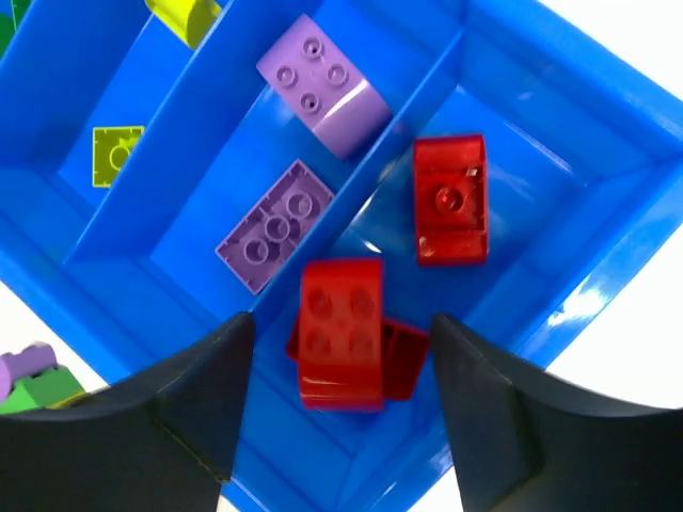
### Suppose the purple lego at column 328, row 93 got nudged directly away from the green lego at column 56, row 384. Would it move to the right or left in the image? Return JSON.
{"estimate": "right"}

### If someone at the camera is told to take the leftmost of the two, which do they pick, the purple lego at column 328, row 93 or the green lego at column 56, row 384? Return JSON.
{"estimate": "the green lego"}

